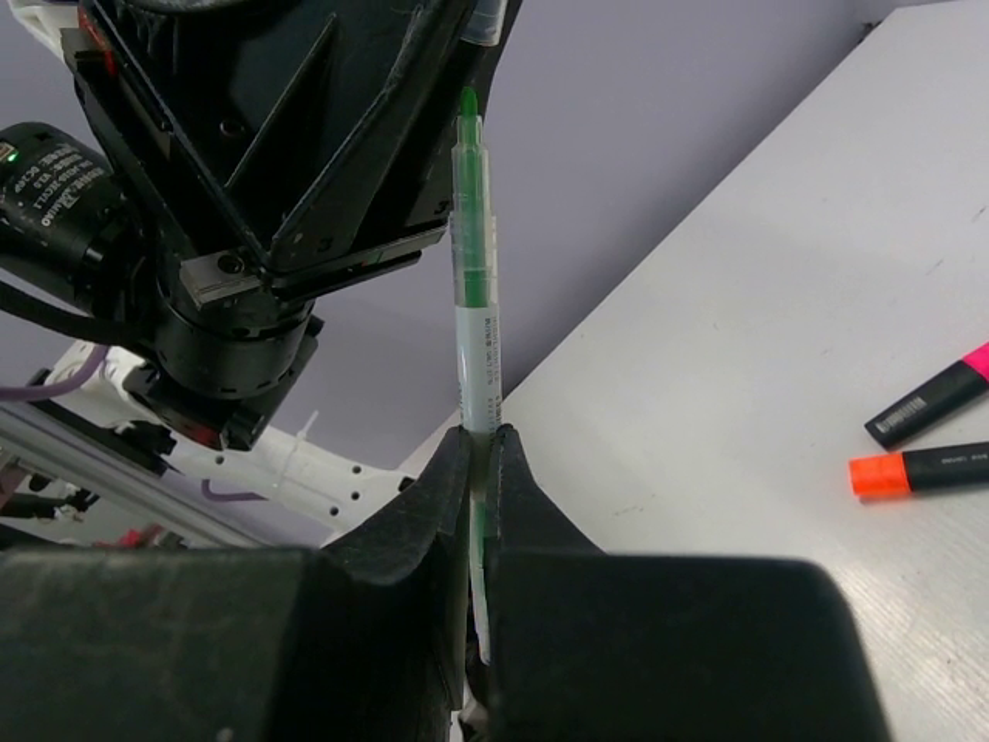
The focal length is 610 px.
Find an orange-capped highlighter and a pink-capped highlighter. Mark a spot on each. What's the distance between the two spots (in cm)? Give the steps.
Orange-capped highlighter: at (915, 472), depth ≈ 37.2 cm
Pink-capped highlighter: at (960, 385), depth ≈ 38.8 cm
Gap across the image ≈ 6.7 cm
Depth gap = 38.8 - 37.2 = 1.6 cm
Total distance = √(gap across the image² + depth gap²) = √(6.7² + 1.6²) = 6.9 cm
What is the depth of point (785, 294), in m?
0.552
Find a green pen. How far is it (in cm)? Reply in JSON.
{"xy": [472, 223], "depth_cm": 12.8}
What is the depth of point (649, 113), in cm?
71.9
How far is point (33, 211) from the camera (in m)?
0.207
